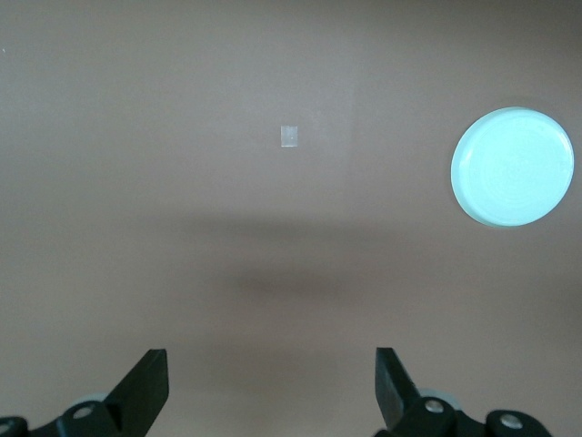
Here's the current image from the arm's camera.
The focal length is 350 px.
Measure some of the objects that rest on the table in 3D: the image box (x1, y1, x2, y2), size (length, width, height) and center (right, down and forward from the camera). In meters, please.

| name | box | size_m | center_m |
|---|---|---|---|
| light blue plate | [451, 107, 574, 227] | [0.171, 0.169, 0.016] | [0.326, -0.075, 0.518] |

